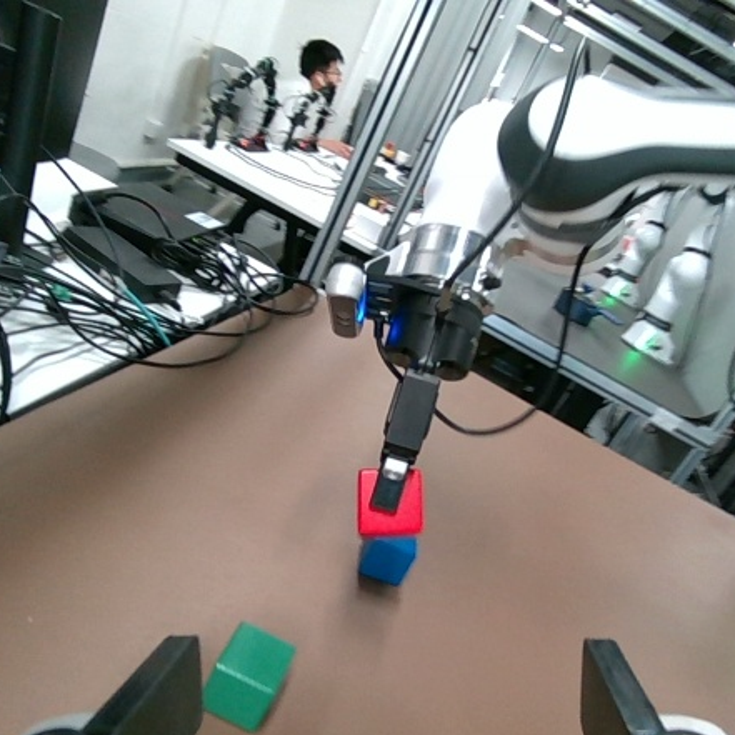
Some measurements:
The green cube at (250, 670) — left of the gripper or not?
yes
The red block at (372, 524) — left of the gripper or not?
yes
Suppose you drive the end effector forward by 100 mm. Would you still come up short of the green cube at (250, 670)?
yes
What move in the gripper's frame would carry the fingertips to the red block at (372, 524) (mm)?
You'd move 46 mm left, 78 mm down and 407 mm forward.
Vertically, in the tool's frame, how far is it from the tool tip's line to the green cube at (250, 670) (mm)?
Just 163 mm down.
